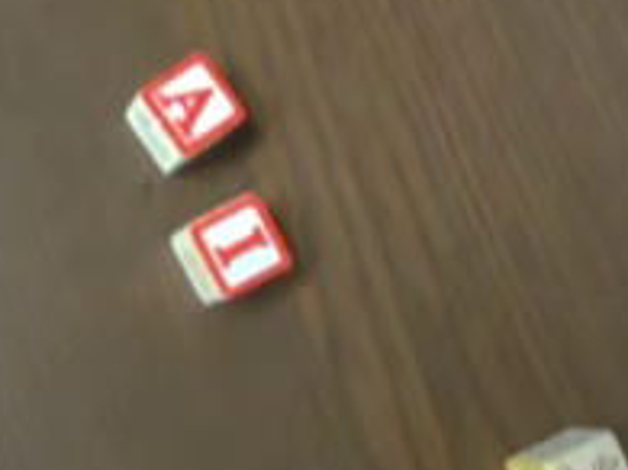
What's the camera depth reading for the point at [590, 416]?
17.8 in.
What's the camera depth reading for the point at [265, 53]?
16.8 in.
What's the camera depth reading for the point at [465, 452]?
16.9 in.
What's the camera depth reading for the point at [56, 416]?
14.9 in.
